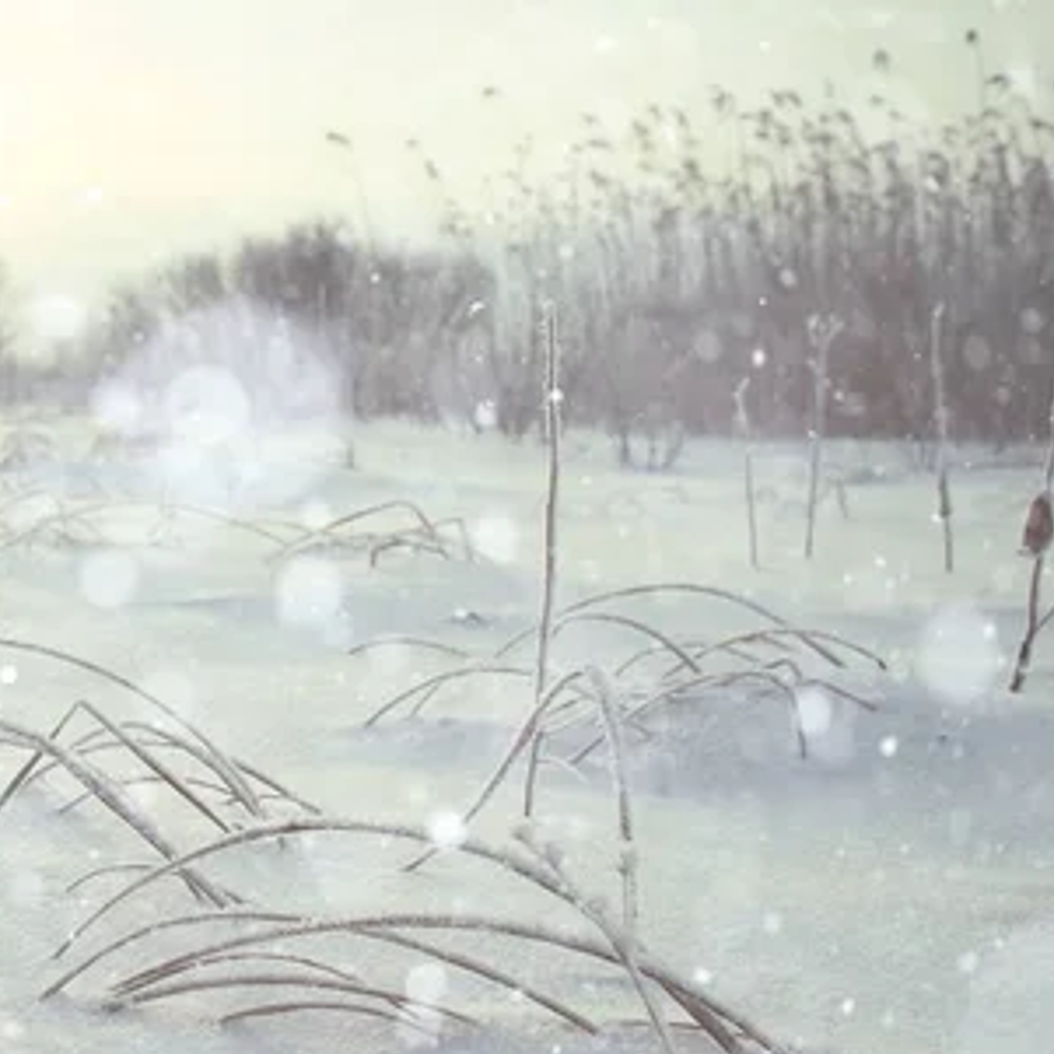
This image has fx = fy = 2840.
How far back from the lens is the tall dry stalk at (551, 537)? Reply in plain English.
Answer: Somewhere near 9.2 feet.
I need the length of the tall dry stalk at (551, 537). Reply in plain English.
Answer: Roughly 1.6 feet.
